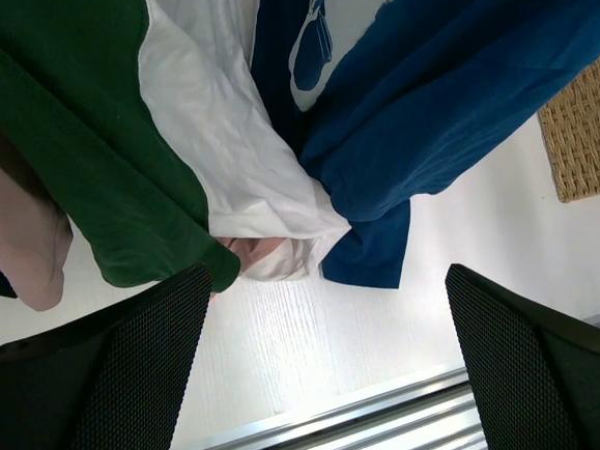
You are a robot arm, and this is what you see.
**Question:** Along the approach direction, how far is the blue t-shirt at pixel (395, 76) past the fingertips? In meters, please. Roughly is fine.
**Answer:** ~0.15 meters.

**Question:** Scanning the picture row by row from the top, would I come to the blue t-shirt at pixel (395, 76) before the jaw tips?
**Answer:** Yes.

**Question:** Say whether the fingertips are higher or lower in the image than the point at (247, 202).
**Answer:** Lower.

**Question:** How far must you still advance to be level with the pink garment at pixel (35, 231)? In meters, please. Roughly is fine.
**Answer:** ~0.04 meters.

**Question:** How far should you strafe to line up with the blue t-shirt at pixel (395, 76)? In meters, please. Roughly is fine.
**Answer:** Right 0.04 meters.

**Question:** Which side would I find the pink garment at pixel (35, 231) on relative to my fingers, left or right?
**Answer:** Left.

